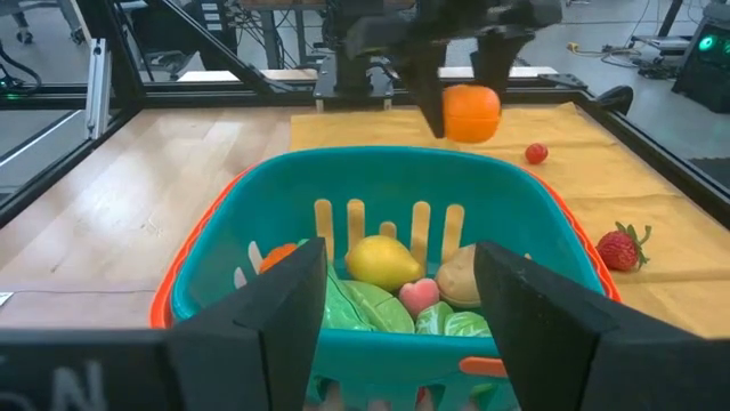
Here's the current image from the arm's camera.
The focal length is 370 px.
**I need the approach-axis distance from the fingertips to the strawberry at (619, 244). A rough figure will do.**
18 cm.

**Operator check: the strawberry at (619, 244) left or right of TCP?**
Right.

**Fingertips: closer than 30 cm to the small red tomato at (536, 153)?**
No.

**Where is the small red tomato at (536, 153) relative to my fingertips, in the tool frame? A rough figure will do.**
19 cm right, then 5 cm down, then 34 cm forward.

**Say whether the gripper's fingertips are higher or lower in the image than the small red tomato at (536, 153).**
Lower.

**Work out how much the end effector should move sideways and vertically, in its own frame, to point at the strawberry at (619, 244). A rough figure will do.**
20 cm right, then 9 cm down.

